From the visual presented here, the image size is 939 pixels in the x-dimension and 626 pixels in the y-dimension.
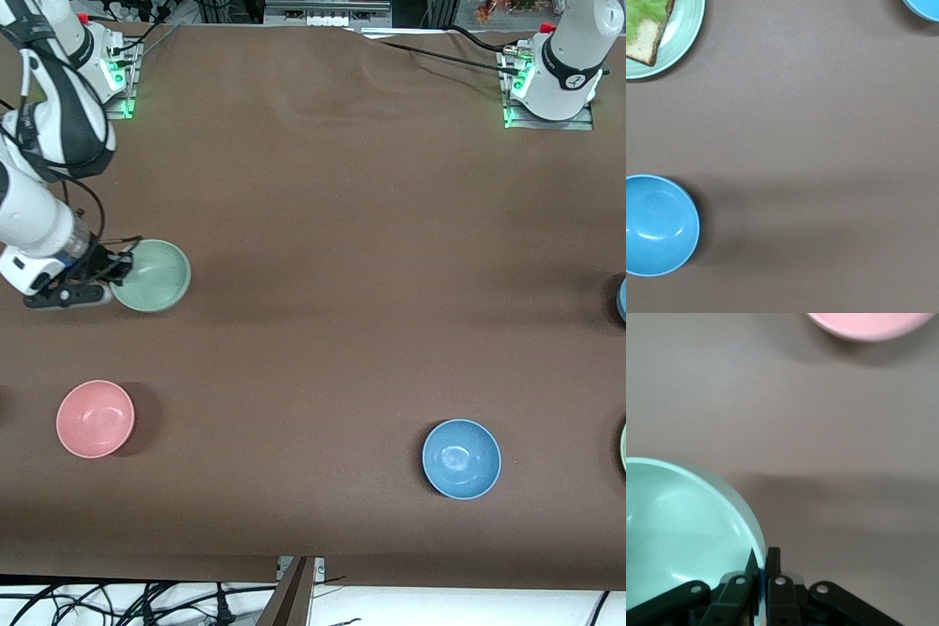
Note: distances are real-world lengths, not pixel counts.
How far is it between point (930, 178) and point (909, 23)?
20.9 cm

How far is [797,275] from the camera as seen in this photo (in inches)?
22.19

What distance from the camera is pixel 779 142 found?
0.538 m

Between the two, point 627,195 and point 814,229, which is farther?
point 814,229

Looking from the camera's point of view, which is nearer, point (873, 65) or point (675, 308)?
point (873, 65)

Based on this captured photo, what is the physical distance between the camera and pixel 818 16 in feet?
1.697

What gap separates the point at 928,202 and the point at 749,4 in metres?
0.359

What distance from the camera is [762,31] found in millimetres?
519

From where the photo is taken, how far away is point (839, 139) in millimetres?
538

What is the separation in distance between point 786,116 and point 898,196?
7.55 inches

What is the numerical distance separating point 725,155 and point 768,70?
12.6 cm

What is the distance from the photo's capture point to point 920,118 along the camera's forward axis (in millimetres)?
535

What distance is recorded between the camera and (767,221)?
55.2cm

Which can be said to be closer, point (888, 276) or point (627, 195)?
point (627, 195)

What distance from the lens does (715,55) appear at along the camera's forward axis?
522 mm

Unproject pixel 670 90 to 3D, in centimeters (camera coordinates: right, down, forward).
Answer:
(-14.8, -8.7, 52.7)

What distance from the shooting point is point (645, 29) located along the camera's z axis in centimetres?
50.0

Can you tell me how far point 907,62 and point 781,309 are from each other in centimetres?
38.9

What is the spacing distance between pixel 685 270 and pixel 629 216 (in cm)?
11.1

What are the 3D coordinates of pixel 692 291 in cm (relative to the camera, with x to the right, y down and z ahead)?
(-13.0, 19.6, 56.5)

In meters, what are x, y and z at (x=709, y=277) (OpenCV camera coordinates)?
(-0.106, 0.175, 0.563)
